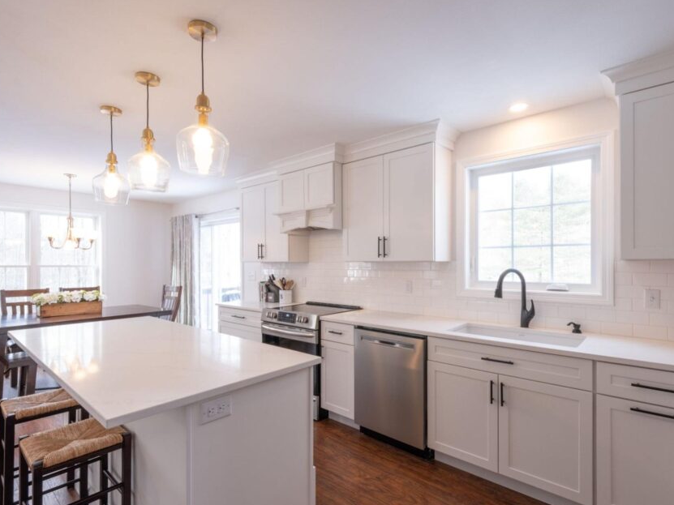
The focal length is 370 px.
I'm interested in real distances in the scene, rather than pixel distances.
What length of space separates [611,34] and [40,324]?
475 cm

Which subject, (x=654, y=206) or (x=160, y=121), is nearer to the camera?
(x=654, y=206)

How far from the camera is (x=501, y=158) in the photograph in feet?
9.45

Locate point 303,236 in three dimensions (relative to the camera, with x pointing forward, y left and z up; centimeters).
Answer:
(420, 37, 18)

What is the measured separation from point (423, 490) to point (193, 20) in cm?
278

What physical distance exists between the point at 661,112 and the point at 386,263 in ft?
7.11

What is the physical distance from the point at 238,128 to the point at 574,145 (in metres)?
2.47

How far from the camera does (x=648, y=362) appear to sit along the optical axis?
1769 millimetres

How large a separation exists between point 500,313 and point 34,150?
4.43 metres

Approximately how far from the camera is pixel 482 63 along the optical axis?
2058 millimetres

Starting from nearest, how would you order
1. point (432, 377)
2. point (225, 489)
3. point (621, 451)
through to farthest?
1. point (225, 489)
2. point (621, 451)
3. point (432, 377)

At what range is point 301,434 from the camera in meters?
1.74

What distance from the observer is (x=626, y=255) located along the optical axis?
2.11 m

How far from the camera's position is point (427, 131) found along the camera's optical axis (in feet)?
9.67

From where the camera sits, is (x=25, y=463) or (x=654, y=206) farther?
(x=654, y=206)

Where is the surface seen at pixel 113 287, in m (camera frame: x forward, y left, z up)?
(6.00, 3.57, -0.56)

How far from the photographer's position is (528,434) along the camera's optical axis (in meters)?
2.14

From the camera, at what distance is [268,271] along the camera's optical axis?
4.77 meters

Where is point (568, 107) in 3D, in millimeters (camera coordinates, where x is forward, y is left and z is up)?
(2596, -1601, 1005)

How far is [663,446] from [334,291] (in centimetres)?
275

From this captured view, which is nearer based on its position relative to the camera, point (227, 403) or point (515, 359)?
point (227, 403)

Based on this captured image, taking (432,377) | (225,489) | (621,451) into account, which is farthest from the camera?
(432,377)

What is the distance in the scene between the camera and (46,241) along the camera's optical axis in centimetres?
535
